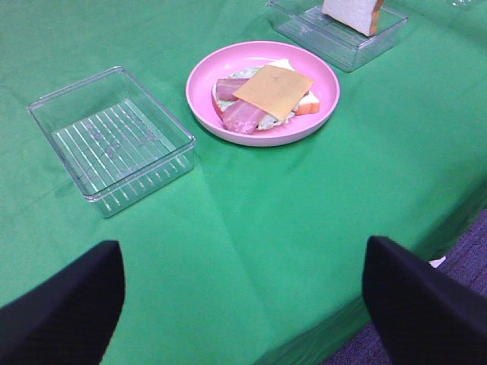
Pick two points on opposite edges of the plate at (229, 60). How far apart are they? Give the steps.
Physical size ~ 20.8 cm
Edge pixels: (186, 93), (339, 93)
Apparent size = 339 - 186 = 153 px
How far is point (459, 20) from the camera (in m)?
0.676
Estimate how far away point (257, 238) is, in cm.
40.1
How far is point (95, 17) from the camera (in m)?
0.708
